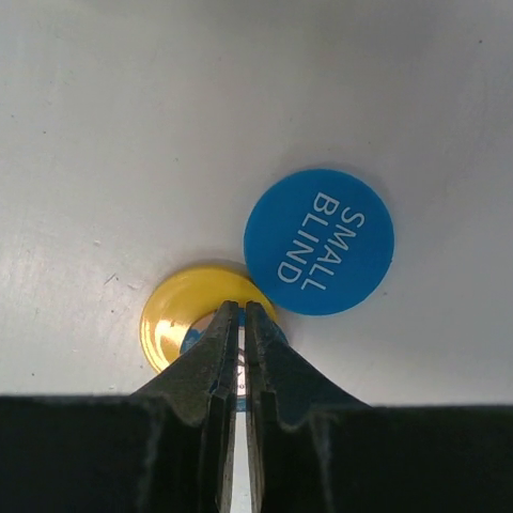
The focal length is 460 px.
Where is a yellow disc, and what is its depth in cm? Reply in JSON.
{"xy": [193, 293], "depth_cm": 16.0}
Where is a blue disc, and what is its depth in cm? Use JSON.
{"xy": [320, 229], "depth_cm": 15.2}
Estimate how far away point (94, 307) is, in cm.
16.8
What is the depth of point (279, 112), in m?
0.148
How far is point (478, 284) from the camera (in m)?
0.160
